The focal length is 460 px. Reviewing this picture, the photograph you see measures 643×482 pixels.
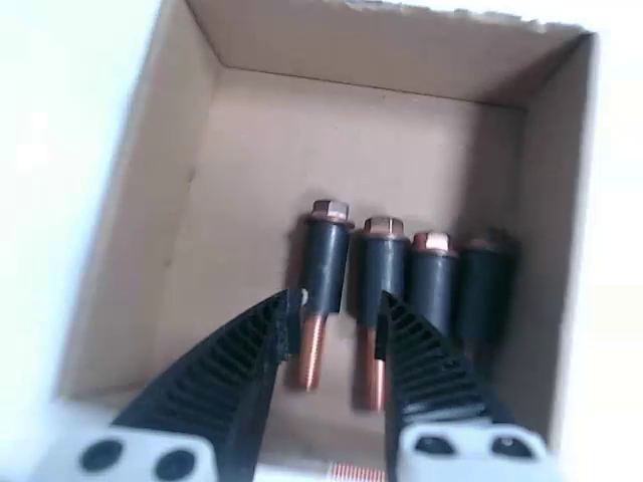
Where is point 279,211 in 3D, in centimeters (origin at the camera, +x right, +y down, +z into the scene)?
(-1.6, -1.0, 19.3)

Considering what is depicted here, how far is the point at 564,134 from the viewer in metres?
0.159

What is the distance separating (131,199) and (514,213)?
14.9cm

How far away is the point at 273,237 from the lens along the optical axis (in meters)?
0.192

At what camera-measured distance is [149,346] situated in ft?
0.622

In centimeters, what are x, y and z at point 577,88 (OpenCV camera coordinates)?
(8.8, -5.0, 15.6)

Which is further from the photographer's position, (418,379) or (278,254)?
(278,254)

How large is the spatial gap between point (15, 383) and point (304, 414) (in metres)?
0.126

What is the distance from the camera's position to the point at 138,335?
7.16 inches

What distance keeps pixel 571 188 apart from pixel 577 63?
1.90 inches

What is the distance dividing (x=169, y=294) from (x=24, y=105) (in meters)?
0.118

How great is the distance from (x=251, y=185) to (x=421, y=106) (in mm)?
81

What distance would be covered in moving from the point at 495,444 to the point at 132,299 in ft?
0.464

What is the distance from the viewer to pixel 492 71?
18.1 cm

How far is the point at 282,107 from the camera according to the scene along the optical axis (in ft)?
0.660

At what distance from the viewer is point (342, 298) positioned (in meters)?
0.188

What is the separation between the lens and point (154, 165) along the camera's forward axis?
0.575 ft

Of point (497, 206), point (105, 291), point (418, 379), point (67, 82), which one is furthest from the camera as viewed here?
point (67, 82)

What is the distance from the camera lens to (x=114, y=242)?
0.528 feet

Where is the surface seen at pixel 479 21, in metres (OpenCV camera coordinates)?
(0.057, -0.075, 0.161)

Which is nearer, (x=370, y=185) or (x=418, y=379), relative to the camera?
(x=418, y=379)

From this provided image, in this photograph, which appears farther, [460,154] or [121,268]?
[460,154]

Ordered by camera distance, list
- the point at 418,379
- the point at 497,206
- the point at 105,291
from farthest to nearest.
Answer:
the point at 497,206 → the point at 105,291 → the point at 418,379
